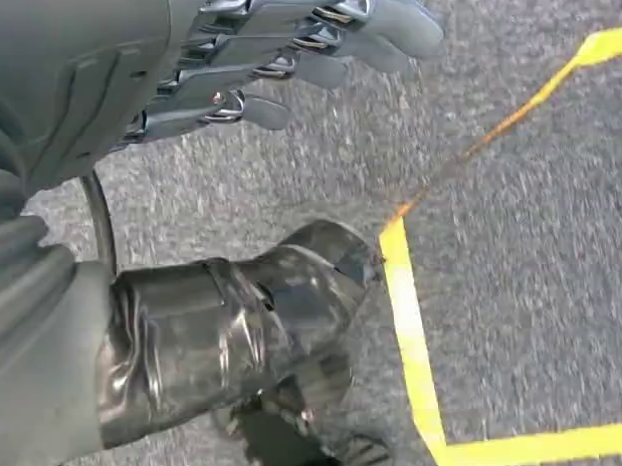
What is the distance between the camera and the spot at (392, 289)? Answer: 15.9 inches
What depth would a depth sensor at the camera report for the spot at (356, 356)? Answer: 16.5 inches
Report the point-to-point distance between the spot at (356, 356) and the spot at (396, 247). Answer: 4.5 inches
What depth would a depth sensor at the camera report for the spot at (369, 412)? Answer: 16.7 inches
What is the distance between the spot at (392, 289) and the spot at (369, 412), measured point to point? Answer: 5.0 inches
